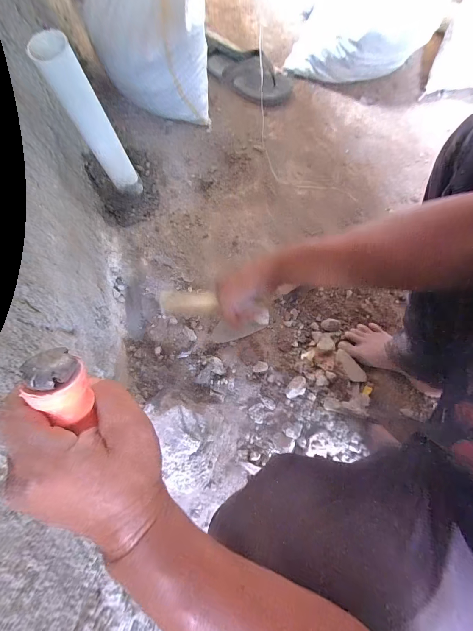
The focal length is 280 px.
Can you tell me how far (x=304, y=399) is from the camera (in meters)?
0.58

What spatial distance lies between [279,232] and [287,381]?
360 mm

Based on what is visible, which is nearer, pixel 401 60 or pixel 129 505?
pixel 129 505

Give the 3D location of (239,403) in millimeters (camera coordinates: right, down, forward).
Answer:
(7, 191, 607)

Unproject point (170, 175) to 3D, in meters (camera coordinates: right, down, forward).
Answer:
(-0.175, -0.371, 0.738)

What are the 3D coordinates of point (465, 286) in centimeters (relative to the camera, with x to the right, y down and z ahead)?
(26.0, -3.3, 31.6)

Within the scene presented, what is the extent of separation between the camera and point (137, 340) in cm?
62.3

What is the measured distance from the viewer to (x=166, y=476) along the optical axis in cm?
48.5

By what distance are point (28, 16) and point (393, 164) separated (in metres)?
0.84

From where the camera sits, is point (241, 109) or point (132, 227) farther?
point (241, 109)

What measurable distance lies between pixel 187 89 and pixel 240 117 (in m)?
0.16

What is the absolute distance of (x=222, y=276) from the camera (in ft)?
2.19

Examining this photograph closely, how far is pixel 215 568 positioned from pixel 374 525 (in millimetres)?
166

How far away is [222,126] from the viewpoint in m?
0.77

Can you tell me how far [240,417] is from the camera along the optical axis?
59.8cm

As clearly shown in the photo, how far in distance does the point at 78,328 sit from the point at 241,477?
42.4 cm

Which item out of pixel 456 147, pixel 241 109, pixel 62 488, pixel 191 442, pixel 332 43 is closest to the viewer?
pixel 62 488

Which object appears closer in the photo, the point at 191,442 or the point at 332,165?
the point at 191,442

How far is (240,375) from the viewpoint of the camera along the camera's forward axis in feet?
2.03

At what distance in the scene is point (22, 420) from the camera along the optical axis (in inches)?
6.29

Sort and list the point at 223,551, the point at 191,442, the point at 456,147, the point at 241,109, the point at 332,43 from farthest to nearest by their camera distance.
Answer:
the point at 241,109 → the point at 332,43 → the point at 191,442 → the point at 456,147 → the point at 223,551

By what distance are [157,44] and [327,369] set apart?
2.553 feet

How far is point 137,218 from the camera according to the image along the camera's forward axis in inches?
26.65
